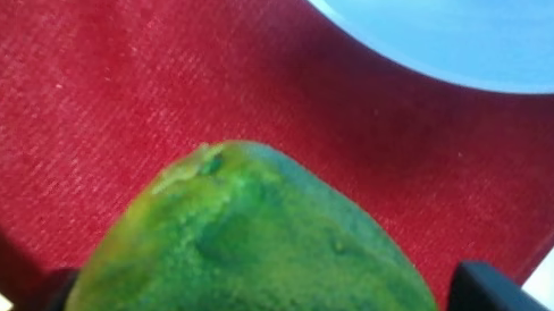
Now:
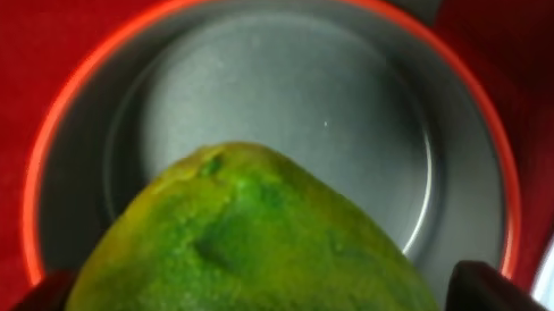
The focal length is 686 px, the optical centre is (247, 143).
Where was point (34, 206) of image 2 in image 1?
out of view
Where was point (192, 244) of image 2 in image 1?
moved
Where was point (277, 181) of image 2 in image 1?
moved
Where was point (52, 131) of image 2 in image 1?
out of view
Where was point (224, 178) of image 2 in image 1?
moved
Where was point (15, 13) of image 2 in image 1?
out of view
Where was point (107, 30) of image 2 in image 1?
out of view
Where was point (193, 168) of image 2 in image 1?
moved
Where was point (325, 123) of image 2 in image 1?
out of view
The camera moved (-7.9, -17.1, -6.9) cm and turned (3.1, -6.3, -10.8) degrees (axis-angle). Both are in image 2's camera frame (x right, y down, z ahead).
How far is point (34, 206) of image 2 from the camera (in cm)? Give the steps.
In image 1: out of view, so can't triangulate
Depth ≈ 20.3 cm
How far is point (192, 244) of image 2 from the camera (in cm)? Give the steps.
In image 1: it moved, so can't triangulate
Depth ≈ 8.6 cm
